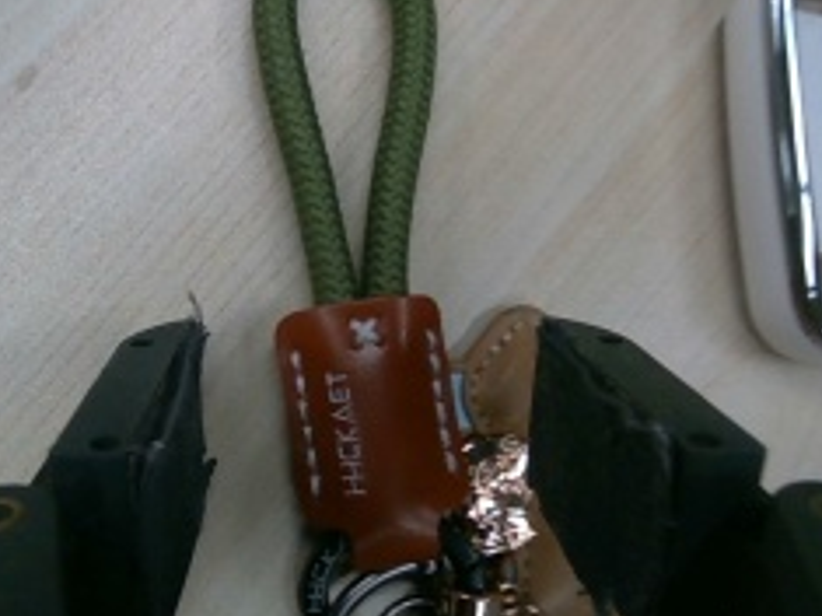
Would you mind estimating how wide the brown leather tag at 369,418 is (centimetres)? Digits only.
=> 2.4
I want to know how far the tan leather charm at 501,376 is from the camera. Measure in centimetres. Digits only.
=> 12.4
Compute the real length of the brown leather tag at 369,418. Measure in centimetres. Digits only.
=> 3.9
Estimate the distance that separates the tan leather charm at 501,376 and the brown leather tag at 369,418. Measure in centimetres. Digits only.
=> 2.6
